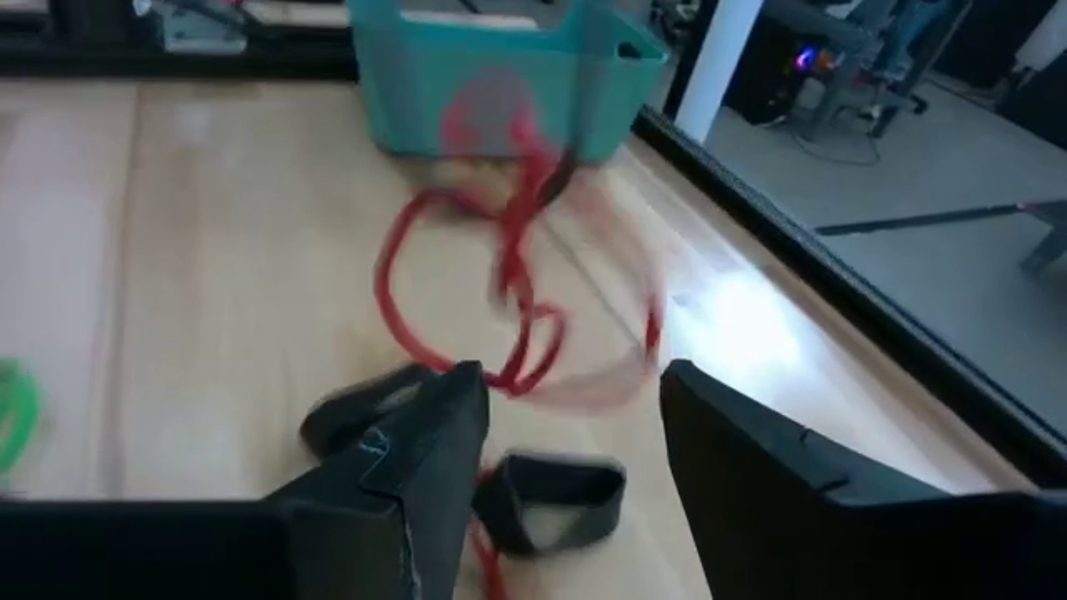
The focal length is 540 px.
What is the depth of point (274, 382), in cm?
20.9
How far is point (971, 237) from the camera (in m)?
2.33
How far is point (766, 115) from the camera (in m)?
2.81
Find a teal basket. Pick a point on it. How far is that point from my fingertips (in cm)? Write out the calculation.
Where the fingertips would meet: at (583, 389), depth ≈ 10.9 cm
Teal basket: at (424, 59), depth ≈ 29.9 cm
Forward = object depth − fingertip depth = 29.9 − 10.9 = 19.0 cm
Right of the fingertips ≈ -6.9 cm
Down from the fingertips ≈ -15.0 cm
Distance = √(forward² + right² + down²) = √(19.0² + (-6.9)² + (-15.0)²) = 25.2 cm
